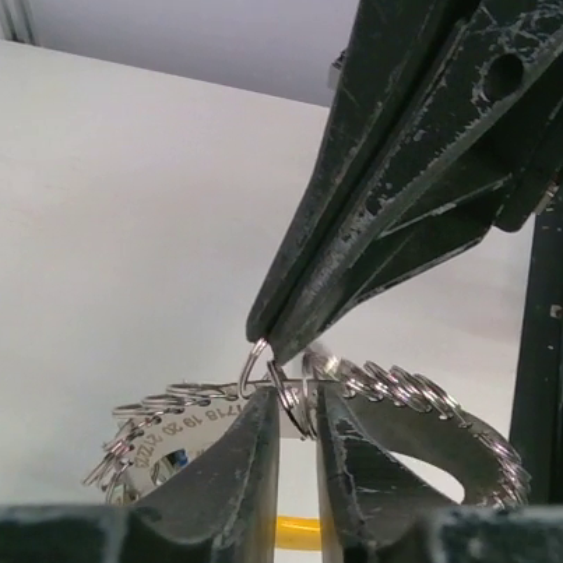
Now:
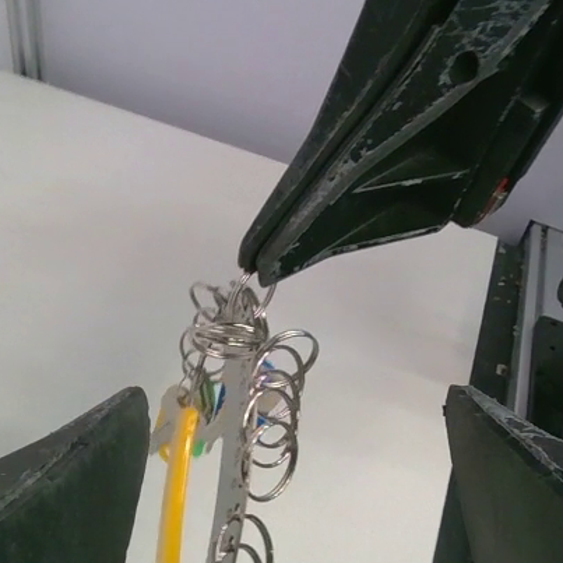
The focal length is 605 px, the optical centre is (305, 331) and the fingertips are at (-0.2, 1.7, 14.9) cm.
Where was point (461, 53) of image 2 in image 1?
[498, 58]
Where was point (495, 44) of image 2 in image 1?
[544, 42]
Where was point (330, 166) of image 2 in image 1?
[343, 221]
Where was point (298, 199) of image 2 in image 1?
[308, 266]
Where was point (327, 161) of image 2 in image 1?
[338, 214]
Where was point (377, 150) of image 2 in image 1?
[400, 196]
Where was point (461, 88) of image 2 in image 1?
[501, 105]
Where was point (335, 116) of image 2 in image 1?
[341, 155]
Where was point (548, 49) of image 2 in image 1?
out of view
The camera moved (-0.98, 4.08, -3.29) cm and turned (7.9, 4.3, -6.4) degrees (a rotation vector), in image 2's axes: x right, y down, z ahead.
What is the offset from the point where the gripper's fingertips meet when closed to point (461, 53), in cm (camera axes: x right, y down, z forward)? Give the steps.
Match in image 1: (498, 58)
Lens distortion: small
Without the rotation = (498, 58) rotated by (-7.9, -4.3, 6.4) degrees = (464, 176)
Parallax in y = 176 − 53 = 123 px
Pixels from centre = 176 − 331 = -155 px
Depth = (focal length × move down − pixels from centre × move ahead) / parallax = (605 × 4.08 − (-155) × (-3.29)) / 123 = (2468.4 − 509.95) / 123 = 1958.45 / 123 = 15.9 cm
Right of the camera = (x − centre x) × depth / focal length = (461 − 305) × 15.9 / 605 = 4.1 cm
Down from the camera = (y − centre y) × depth / focal length = (53 − 331) × 15.9 / 605 = -7.3 cm
From the fingertips = (right, down, depth) − fingertips = (4.1, -7.3, 15.9) − (-0.2, 1.7, 14.9) = (4.3, -9.0, 1.0) cm
Would the fingertips close on that exact spot? no
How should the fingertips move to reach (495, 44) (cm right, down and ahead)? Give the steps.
Match in image 1: (544, 42)
Lens distortion: small
Without the rotation = (544, 42) rotated by (-7.9, -4.3, 6.4) degrees = (506, 168)
Parallax in y = 168 − 44 = 124 px
Pixels from centre = 168 − 331 = -163 px
Depth = (focal length × move down − pixels from centre × move ahead) / parallax = (605 × 4.08 − (-163) × (-3.29)) / 124 = (2468.4 − 536.27) / 124 = 1932.13 / 124 = 15.6 cm
Right of the camera = (x − centre x) × depth / focal length = (495 − 305) × 15.6 / 605 = 4.9 cm
Down from the camera = (y − centre y) × depth / focal length = (44 − 331) × 15.6 / 605 = -7.4 cm
From the fingertips = (right, down, depth) − fingertips = (4.9, -7.4, 15.6) − (-0.2, 1.7, 14.9) = (5.1, -9.1, 0.7) cm
Would the fingertips close on that exact spot? no
